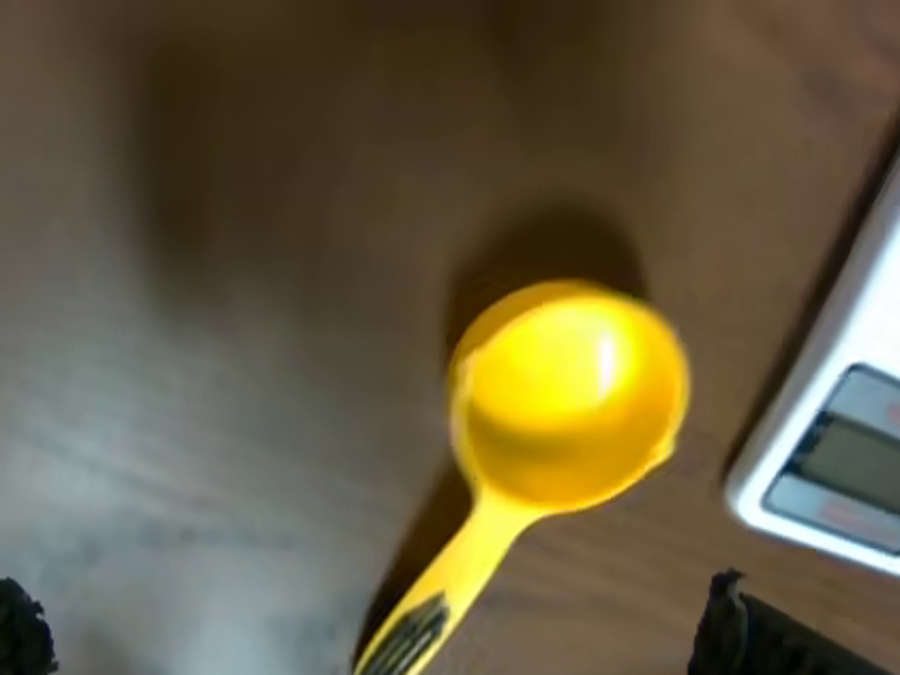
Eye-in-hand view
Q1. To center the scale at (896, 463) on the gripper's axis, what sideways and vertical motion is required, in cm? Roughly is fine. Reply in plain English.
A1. The gripper should go 17 cm right and 5 cm down.

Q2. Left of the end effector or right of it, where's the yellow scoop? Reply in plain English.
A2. Right for the yellow scoop.

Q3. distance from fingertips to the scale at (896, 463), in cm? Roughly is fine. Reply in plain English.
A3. Roughly 22 cm.

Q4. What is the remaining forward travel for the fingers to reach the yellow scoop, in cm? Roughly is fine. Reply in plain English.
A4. Estimated 12 cm.

